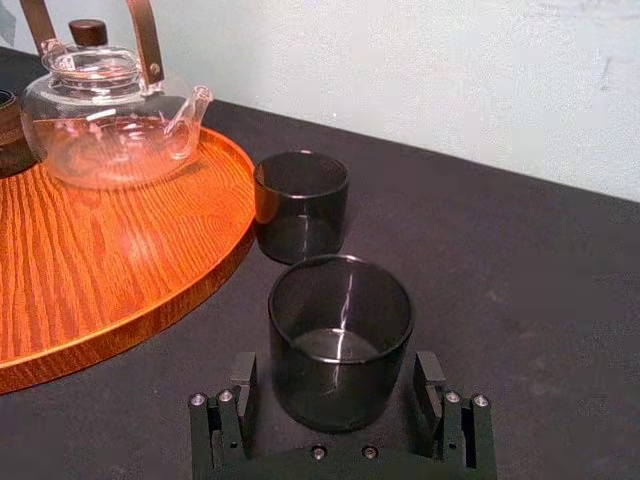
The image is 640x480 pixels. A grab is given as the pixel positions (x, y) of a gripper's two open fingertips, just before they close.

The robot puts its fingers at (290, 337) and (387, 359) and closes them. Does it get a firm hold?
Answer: No

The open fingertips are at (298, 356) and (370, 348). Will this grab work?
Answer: No

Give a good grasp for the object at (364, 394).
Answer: [[249, 332], [426, 353]]

